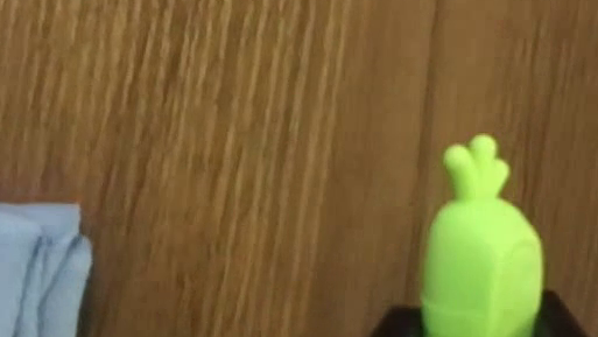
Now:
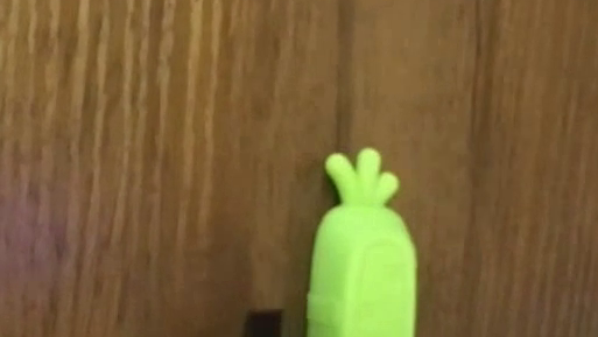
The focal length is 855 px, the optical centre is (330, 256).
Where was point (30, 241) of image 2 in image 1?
[174, 318]
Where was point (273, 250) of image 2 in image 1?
[354, 335]
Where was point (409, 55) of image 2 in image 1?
hidden
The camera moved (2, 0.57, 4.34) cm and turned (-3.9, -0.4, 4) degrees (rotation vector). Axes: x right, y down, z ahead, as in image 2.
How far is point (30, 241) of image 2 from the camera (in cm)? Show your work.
In image 1: (174, 318)
Lens distortion: small
Without the rotation = (174, 318) rotated by (3.9, 0.4, -4) degrees = (183, 270)
Disparity in x = 183 − 30 = 153 px
Pixels from centre = 183 − 330 = -147 px
Depth = (focal length × move right − pixels from centre × move ahead) / disparity = (855 × 2 − (-147) × 4.34) / 153 = (1710 − (-637.98)) / 153 = 2347.98 / 153 = 15.3 cm
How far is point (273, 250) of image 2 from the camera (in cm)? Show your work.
In image 1: (354, 335)
Lens distortion: small
Without the rotation = (354, 335) rotated by (3.9, 0.4, -4) degrees = (363, 275)
Disparity in x = 363 − 273 = 90 px
Pixels from centre = 363 − 330 = 33 px
Depth = (focal length × move right − pixels from centre × move ahead) / disparity = (855 × 2 − 33 × 4.34) / 90 = (1710 − 143.22) / 90 = 1566.78 / 90 = 17.4 cm
